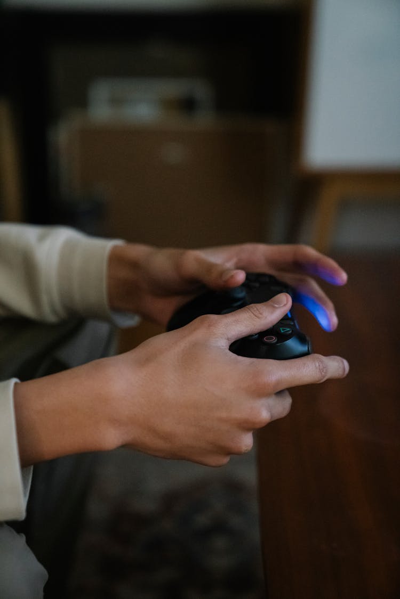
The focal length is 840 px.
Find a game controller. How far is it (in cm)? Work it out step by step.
Location: (241, 297)
Opposite edges: (194, 297), (309, 341)
Size in the image = sqrt((309 - 194)**2 + (341 - 297)**2) = 123 px
Physical size ~ 9.0 cm
Distance = focal length * physical size / size in the image = 840 * 9.0 / 123 = 61.5 cm
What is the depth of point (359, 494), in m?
0.559
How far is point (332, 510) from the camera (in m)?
0.549
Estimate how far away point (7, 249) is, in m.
0.739
